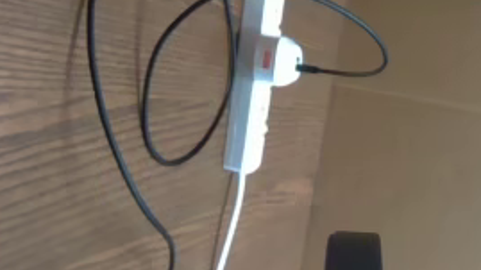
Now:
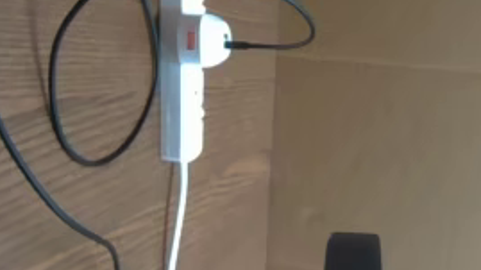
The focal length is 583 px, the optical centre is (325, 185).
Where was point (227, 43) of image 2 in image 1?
[299, 66]
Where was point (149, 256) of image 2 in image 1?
[200, 259]
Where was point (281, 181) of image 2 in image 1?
[322, 206]
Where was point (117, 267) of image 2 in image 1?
[171, 264]
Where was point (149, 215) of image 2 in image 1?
[206, 219]
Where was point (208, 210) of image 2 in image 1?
[255, 223]
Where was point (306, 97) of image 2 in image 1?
[356, 127]
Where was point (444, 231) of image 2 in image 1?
out of view
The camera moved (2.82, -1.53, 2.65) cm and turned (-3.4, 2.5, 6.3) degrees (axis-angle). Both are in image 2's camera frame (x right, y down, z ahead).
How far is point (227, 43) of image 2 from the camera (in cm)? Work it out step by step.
Match in image 1: (299, 66)
Lens distortion: small
Without the rotation = (299, 66) rotated by (3.4, -2.5, -6.3) degrees = (258, 34)
Parallax in x = 258 - 227 = 31 px
Pixels from centre = 258 - 325 = -67 px
Depth = (focal length · move right - pixels from centre · move ahead) / parallax = (583 · 2.82 - (-67) · 2.65) / 31 = (1644.06 - (-177.55)) / 31 = 1821.61 / 31 = 58.8 cm
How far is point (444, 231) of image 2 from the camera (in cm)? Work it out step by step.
Match in image 1: out of view, so can't triangulate
Estimated depth ≈ 101.6 cm
